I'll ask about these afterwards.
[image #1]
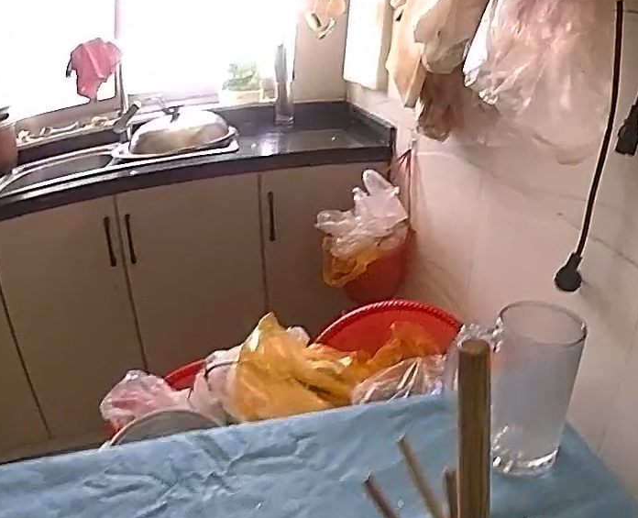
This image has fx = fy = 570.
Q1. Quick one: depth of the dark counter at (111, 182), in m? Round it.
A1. Roughly 1.3 metres

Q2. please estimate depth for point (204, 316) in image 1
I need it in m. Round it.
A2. Roughly 1.5 metres

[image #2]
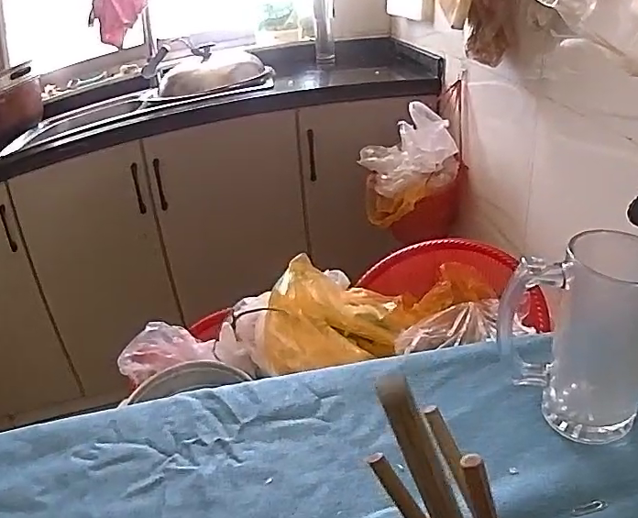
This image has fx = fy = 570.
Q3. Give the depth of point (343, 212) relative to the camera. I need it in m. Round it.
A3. Roughly 1.4 metres

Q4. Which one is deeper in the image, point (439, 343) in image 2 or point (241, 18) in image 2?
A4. Point (241, 18) in image 2

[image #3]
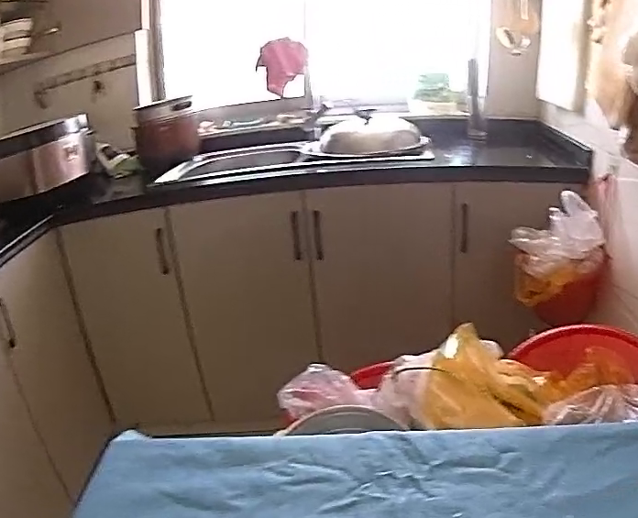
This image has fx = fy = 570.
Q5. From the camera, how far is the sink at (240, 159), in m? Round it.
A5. Roughly 1.7 metres

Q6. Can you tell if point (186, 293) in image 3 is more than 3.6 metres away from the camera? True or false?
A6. False

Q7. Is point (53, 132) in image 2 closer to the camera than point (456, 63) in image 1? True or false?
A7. False

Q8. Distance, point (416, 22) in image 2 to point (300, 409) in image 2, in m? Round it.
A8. Roughly 1.3 metres

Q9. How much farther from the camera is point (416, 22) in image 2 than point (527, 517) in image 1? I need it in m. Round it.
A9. 1.0 metres

